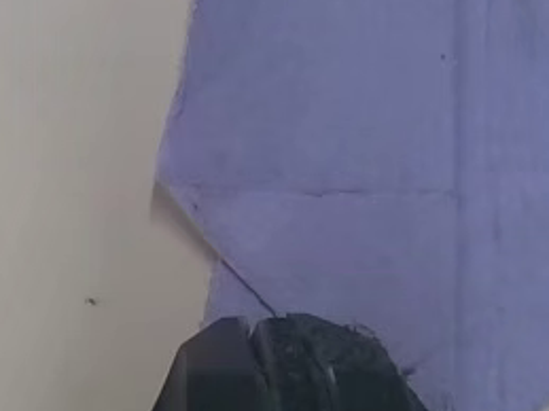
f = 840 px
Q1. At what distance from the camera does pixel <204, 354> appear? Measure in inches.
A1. About 3.0in

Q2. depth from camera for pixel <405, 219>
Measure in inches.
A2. About 4.1in

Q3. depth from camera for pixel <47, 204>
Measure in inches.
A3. About 4.3in

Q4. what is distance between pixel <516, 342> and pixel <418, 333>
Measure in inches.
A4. About 0.4in

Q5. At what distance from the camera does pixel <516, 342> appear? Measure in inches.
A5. About 3.9in

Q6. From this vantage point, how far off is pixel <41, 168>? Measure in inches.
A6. About 4.4in

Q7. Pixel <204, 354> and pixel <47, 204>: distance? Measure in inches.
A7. About 1.7in

